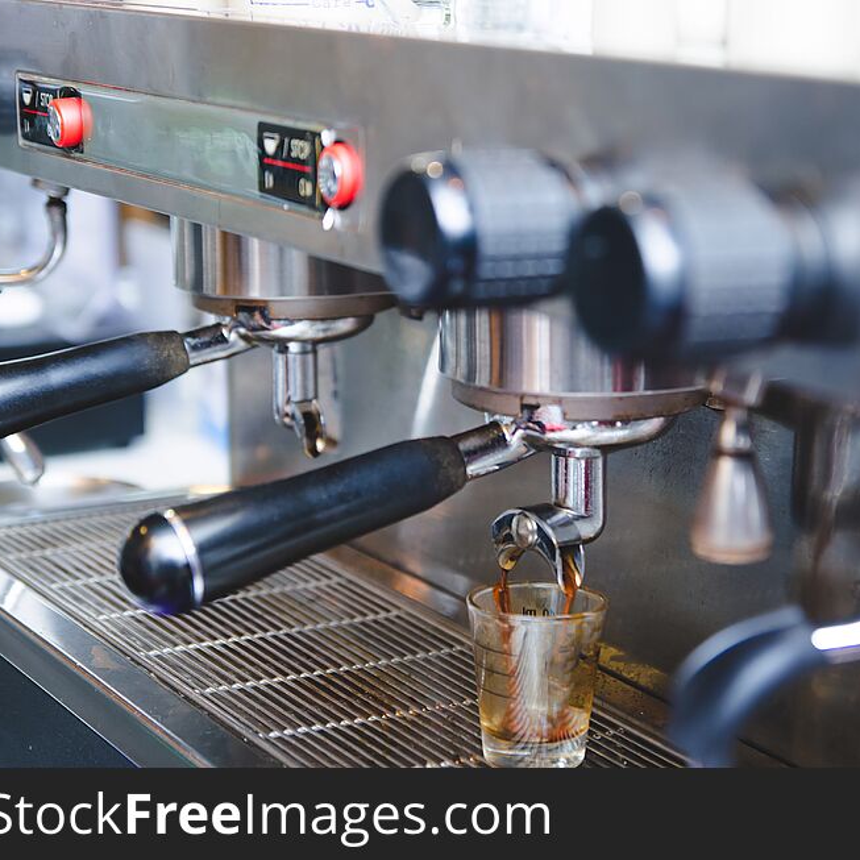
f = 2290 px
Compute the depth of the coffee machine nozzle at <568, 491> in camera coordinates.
0.885 m

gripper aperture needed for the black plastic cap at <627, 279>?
0.040 m

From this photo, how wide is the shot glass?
0.050 m

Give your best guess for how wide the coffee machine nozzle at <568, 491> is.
0.044 m

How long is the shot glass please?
0.077 m

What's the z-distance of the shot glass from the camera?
0.942 m

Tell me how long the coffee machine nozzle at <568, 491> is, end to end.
0.067 m

